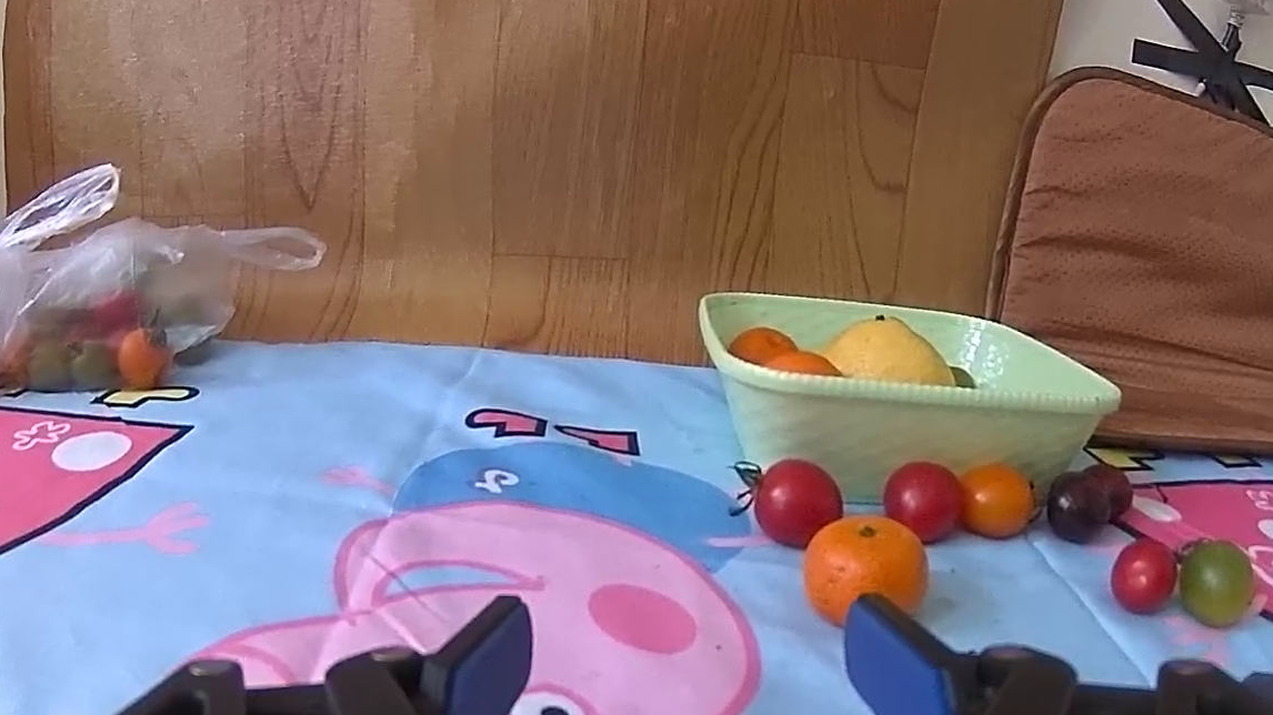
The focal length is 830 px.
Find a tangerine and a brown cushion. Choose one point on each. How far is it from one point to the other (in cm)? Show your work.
Tangerine: at (855, 556), depth ≈ 22.8 cm
Brown cushion: at (1189, 250), depth ≈ 51.6 cm
Offset in the image plane ≈ 34.9 cm
Depth offset = 51.6 - 22.8 = 28.8 cm
Total distance = sqrt(offset in the image plane^2 + depth offset^2) = sqrt(34.9^2 + 28.8^2) = 45.2 cm
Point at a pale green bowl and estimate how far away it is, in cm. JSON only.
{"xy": [1034, 405], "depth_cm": 28.9}
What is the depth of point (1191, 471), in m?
0.383
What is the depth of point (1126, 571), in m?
0.247
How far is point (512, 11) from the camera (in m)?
0.443
